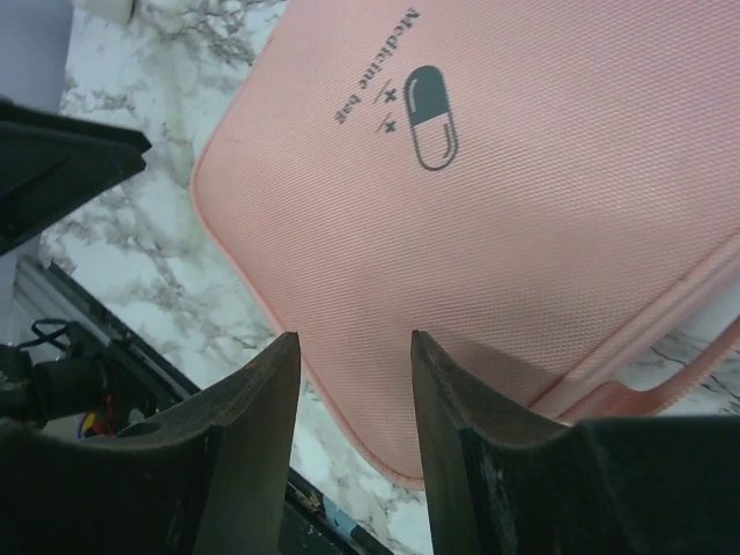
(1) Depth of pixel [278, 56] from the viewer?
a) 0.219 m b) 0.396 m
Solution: a) 0.219 m
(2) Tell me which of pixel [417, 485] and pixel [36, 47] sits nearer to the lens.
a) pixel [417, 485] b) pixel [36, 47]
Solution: a) pixel [417, 485]
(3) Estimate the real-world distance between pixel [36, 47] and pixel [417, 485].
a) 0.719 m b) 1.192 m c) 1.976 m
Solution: a) 0.719 m
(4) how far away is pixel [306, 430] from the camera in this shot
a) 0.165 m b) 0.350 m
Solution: b) 0.350 m
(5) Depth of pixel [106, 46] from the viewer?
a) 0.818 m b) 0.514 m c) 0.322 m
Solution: b) 0.514 m
